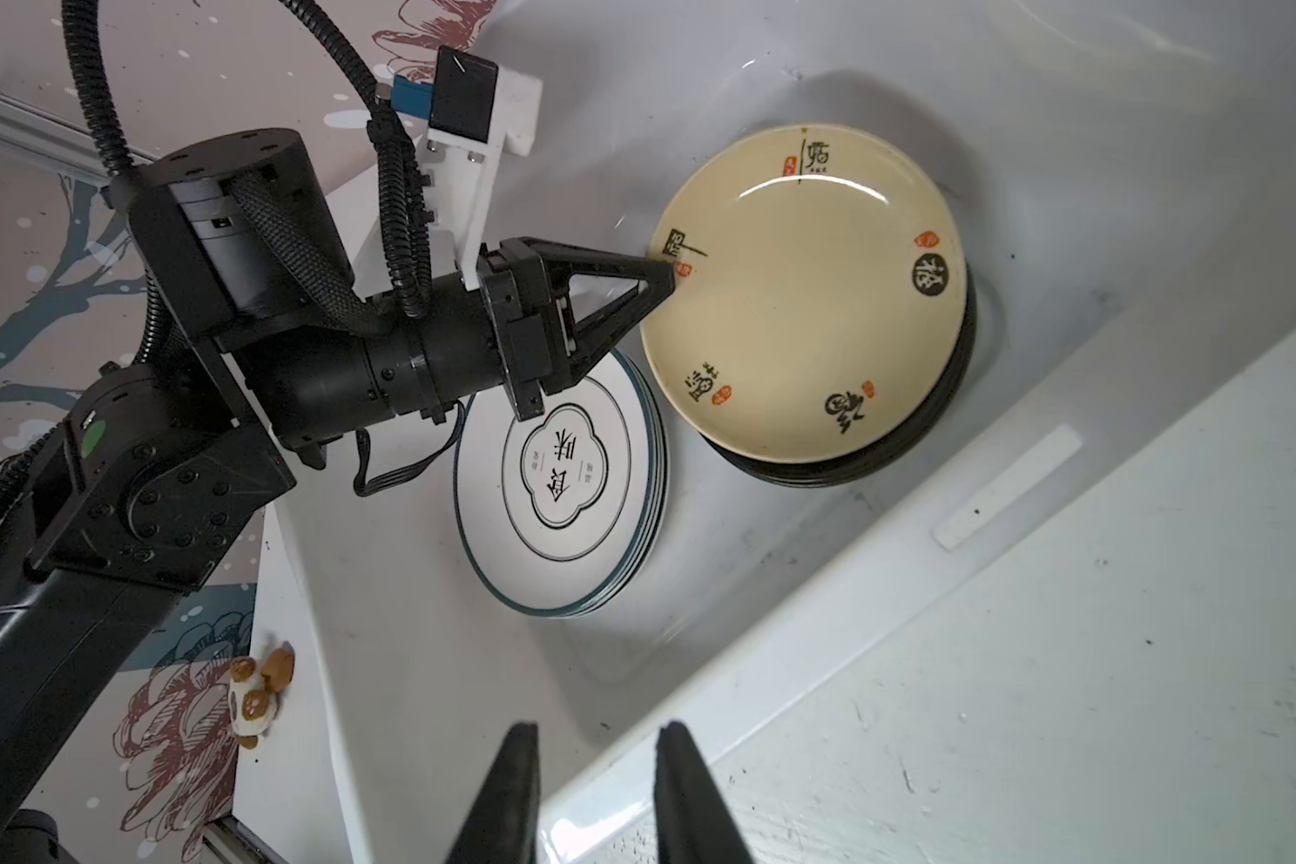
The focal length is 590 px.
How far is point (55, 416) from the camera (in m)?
0.65
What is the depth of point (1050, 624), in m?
0.24
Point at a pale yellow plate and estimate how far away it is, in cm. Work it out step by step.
Position in the image: (804, 331)
Endpoints: (676, 281), (964, 310)
Size in pixels = √((964 - 676)² + (310 - 281)²) = 289 px
Physical size ≈ 13.6 cm
Depth = focal length × physical size / size in pixels = 590 × 13.6 / 289 = 27.8 cm
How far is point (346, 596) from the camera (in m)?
0.36
